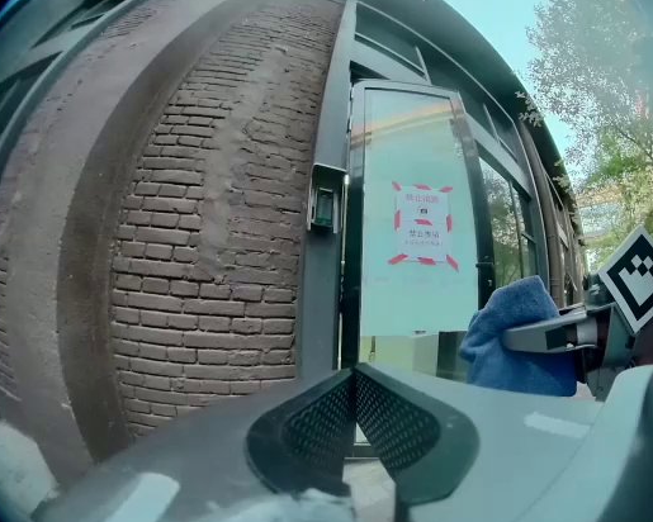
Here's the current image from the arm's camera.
The spot at pixel (419,156) is less than 2 meters from camera, true? True or false?
Answer: true
Which is farther away in this picture, the spot at pixel (417,231) or the spot at pixel (483,132)?
Answer: the spot at pixel (483,132)
please estimate depth for the spot at pixel (271,160)
In meters, please.
Answer: 0.837 meters
